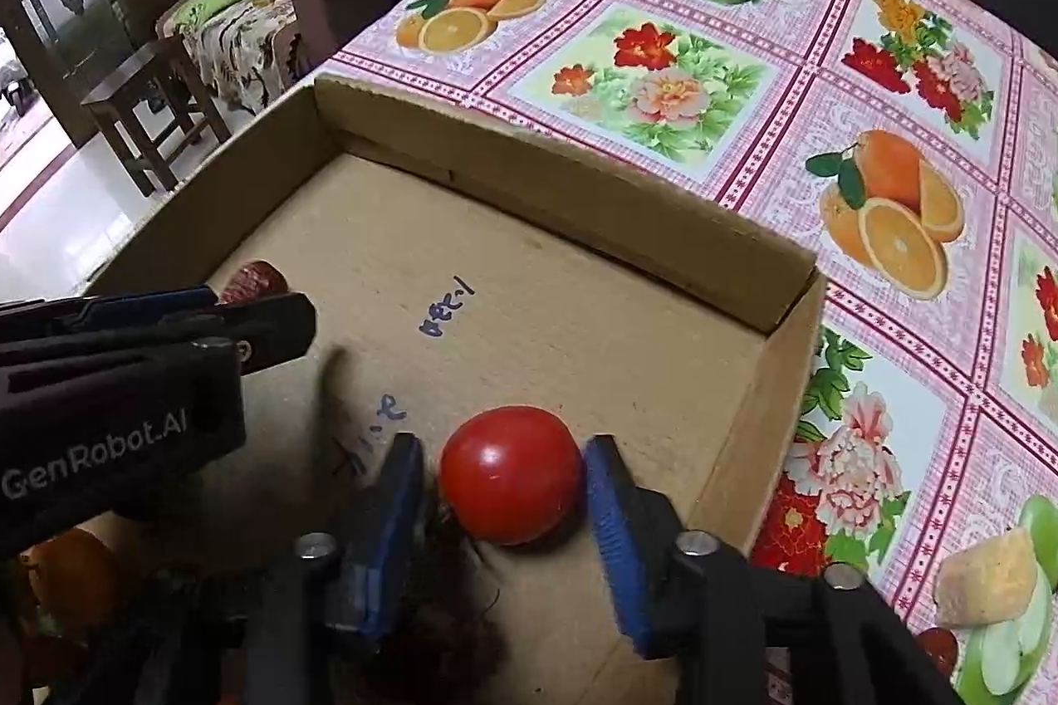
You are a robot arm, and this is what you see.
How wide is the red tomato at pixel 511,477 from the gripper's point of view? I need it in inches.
1.2 inches
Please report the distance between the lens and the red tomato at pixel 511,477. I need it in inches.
3.8 inches
